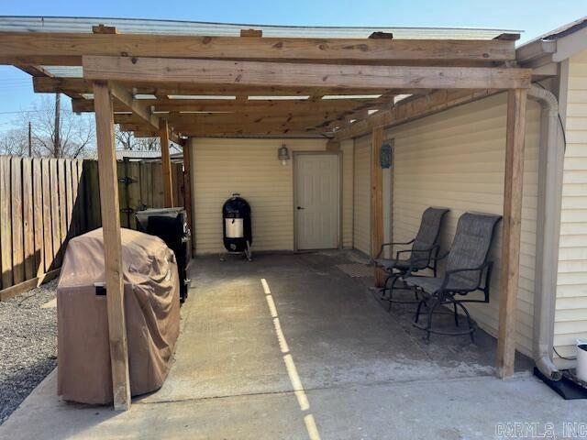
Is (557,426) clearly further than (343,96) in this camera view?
No

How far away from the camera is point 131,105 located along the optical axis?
12.5 ft

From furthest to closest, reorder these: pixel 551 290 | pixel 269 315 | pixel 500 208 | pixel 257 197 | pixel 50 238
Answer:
1. pixel 257 197
2. pixel 50 238
3. pixel 269 315
4. pixel 500 208
5. pixel 551 290

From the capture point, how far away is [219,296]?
508 centimetres

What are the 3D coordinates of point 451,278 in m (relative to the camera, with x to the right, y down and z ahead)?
(1.49, 0.55, 3.93)

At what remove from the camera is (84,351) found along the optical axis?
8.52ft

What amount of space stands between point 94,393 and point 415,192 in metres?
4.24

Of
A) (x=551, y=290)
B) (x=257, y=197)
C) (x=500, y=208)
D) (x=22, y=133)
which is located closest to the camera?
(x=551, y=290)

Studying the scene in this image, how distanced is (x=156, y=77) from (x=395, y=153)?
4.23 metres

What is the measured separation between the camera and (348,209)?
26.9ft

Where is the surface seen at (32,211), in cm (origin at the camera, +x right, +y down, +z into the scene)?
(-333, -11, 530)

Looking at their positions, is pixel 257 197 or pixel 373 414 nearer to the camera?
pixel 373 414

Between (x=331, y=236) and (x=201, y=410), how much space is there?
5925 millimetres

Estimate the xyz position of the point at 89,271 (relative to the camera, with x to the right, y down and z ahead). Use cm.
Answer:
(-135, 34, 274)

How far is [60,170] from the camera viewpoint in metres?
5.94

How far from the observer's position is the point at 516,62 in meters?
2.87

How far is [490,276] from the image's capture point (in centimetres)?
366

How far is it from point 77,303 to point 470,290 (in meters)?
3.05

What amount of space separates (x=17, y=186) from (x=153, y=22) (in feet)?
11.1

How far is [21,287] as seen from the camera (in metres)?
5.03

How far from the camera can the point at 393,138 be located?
613 cm

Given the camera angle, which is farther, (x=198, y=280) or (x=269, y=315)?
(x=198, y=280)

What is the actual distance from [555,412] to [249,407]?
1866 mm
